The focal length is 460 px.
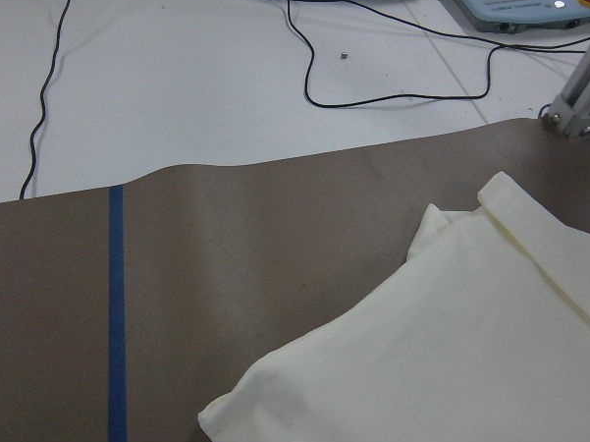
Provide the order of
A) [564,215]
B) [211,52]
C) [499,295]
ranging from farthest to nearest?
[211,52] > [564,215] > [499,295]

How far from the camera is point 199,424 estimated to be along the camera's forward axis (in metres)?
0.247

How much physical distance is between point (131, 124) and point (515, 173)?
42.0cm

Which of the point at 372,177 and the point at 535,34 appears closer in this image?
the point at 372,177

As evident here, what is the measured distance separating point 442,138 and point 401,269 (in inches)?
5.63

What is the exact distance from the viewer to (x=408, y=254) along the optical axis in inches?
12.49

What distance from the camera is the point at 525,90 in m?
0.596

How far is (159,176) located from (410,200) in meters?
0.195

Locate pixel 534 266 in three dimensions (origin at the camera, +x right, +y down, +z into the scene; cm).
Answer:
(16.5, 3.2, 31.5)

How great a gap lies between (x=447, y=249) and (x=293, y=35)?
18.23 inches

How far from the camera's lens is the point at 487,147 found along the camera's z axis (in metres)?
0.382

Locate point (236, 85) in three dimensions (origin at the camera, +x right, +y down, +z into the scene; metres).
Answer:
(-0.076, -0.175, 0.593)

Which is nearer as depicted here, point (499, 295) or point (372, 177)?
point (499, 295)

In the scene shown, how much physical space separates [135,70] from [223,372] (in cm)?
47.6

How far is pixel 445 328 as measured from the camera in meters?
0.286

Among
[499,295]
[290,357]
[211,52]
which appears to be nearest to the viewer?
[290,357]

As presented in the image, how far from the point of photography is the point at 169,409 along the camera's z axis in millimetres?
256

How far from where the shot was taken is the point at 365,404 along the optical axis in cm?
25.8

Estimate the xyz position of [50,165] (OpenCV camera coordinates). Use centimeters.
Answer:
(-26.8, -6.1, 50.2)

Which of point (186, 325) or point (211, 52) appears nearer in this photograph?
point (186, 325)

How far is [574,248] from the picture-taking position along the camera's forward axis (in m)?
0.323

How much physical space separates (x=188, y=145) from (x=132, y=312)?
279 mm

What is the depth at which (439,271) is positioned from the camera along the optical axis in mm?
310
